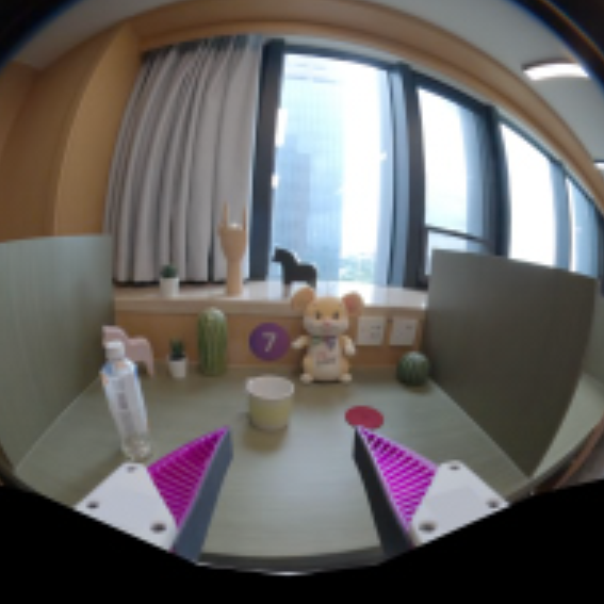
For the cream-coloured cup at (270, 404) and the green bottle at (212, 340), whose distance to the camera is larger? The green bottle is deeper.
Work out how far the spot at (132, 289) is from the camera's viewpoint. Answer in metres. 0.919 metres.
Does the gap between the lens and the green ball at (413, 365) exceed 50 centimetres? Yes
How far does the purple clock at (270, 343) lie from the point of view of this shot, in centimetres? The camera is 81.3 centimetres from the purple clock at (270, 343).
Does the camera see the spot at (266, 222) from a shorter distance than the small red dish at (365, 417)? No
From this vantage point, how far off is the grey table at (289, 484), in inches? Around 15.1 inches.
